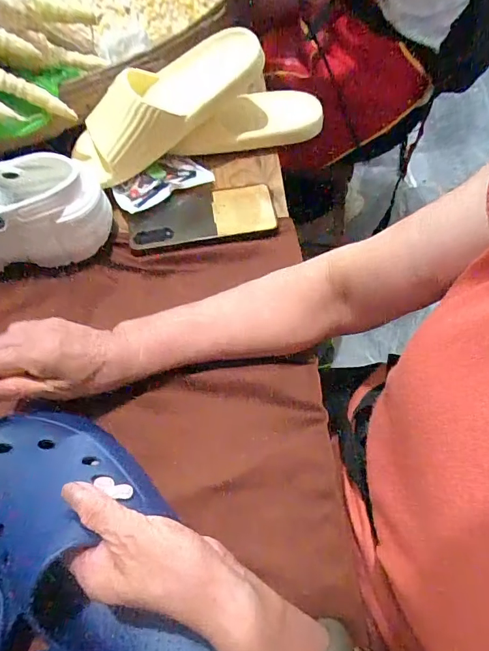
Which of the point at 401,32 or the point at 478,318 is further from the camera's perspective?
the point at 401,32

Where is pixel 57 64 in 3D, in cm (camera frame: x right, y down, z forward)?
(-21.0, -29.3, 48.5)

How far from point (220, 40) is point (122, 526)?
48.5cm

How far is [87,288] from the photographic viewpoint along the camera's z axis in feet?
1.495

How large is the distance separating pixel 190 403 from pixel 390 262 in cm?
21.2

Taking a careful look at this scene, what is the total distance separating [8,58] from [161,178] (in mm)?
188

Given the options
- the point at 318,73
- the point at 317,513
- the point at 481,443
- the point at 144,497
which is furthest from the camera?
the point at 318,73

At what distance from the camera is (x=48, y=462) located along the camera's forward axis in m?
0.322

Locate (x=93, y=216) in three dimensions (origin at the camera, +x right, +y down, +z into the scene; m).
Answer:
(-0.155, -0.112, 0.443)

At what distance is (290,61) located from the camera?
0.719 meters

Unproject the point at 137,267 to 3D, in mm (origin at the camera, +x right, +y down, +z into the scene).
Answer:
(-114, -63, 463)

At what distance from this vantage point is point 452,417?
226 millimetres

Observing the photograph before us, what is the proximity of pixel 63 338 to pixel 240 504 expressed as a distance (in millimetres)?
199

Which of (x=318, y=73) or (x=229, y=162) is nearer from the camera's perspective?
(x=229, y=162)

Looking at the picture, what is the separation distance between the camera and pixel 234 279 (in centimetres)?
45.0

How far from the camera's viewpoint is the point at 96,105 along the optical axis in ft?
1.656

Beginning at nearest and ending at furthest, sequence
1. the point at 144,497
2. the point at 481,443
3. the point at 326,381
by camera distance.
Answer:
the point at 481,443, the point at 144,497, the point at 326,381

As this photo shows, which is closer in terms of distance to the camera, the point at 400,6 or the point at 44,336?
the point at 44,336

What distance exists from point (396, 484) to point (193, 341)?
0.642 ft

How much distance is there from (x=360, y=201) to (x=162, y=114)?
0.702 meters

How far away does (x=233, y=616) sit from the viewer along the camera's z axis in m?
0.240

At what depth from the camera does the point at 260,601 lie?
0.835 ft

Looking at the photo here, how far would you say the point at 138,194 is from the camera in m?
0.485
